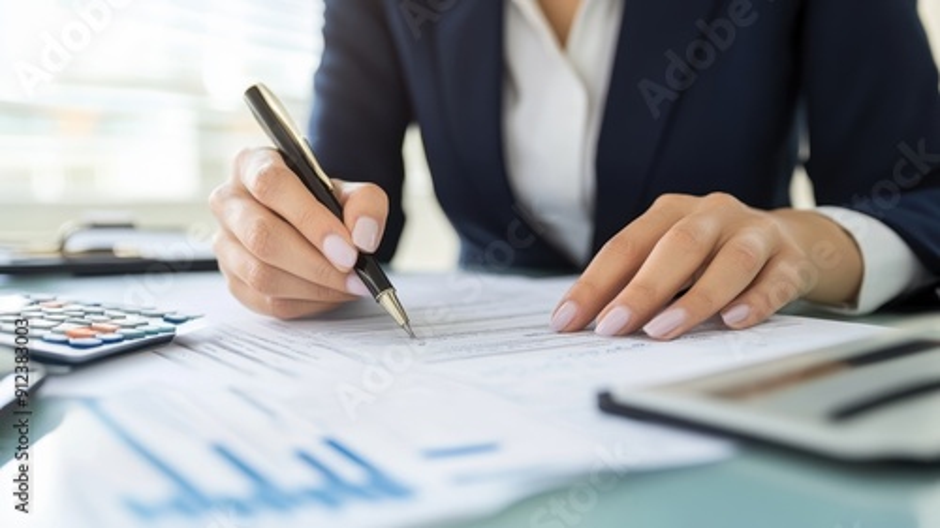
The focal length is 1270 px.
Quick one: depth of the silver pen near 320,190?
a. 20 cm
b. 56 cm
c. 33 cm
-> b. 56 cm
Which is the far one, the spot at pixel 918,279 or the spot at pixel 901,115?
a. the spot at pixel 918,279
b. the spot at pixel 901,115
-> b. the spot at pixel 901,115
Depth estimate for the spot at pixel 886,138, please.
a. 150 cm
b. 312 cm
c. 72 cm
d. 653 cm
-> c. 72 cm
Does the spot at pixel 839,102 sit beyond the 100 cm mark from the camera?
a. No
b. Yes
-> a. No
